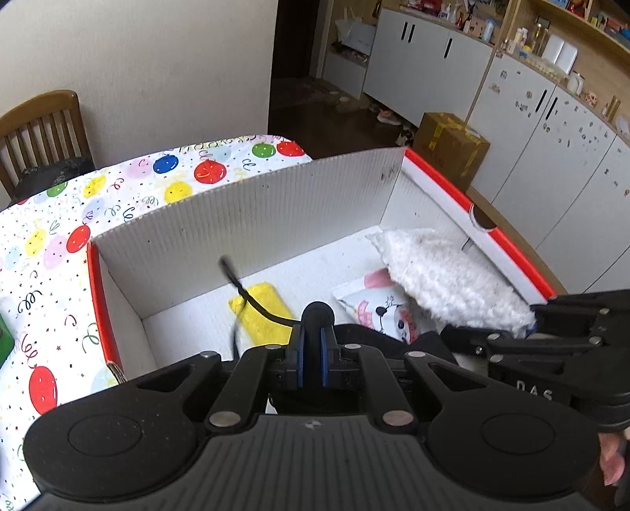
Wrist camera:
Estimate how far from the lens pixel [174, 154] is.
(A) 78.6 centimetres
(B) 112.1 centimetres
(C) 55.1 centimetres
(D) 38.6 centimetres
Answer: D
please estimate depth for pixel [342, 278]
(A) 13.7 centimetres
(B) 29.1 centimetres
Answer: B
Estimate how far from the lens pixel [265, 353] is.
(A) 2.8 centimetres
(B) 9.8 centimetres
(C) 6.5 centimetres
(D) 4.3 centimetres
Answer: B
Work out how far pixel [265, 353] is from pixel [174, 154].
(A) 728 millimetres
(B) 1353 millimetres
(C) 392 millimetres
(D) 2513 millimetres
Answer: C
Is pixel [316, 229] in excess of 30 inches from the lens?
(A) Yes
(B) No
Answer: B
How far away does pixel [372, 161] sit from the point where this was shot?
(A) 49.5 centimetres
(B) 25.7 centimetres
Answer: B
